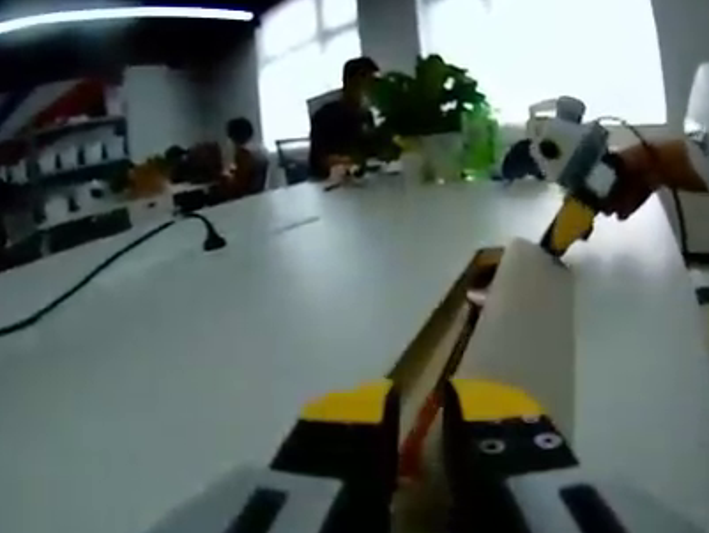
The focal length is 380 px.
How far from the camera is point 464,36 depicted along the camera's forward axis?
2305 mm

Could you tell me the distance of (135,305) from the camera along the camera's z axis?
0.359 m

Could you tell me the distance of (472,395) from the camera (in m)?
0.103

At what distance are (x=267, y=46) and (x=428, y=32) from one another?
2.238 metres

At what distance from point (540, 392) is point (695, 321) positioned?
0.427 ft

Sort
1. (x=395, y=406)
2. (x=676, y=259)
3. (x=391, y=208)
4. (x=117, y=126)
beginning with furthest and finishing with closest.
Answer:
(x=117, y=126), (x=391, y=208), (x=676, y=259), (x=395, y=406)

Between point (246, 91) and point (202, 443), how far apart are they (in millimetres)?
4898

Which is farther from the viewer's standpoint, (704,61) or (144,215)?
(144,215)

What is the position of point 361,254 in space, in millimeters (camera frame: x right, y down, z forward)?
(8, -14, 431)

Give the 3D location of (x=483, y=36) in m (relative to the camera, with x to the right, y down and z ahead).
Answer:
(0.890, -1.673, 2.201)

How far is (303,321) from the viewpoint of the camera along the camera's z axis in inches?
11.16

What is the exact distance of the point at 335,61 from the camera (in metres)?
3.216

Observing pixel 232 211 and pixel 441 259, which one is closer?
pixel 441 259

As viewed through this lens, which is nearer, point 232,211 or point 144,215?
point 232,211

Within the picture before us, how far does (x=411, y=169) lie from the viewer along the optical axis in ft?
3.125

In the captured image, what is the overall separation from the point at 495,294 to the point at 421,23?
9.904 ft

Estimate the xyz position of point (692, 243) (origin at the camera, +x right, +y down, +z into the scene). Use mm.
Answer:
(2116, -71, 1624)

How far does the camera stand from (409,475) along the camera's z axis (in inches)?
4.49

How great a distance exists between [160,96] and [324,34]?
2715 mm

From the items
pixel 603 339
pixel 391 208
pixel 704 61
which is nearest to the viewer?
pixel 603 339

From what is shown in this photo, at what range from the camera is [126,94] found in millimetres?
3925

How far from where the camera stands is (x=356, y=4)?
282.2cm

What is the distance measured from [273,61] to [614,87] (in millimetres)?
3603
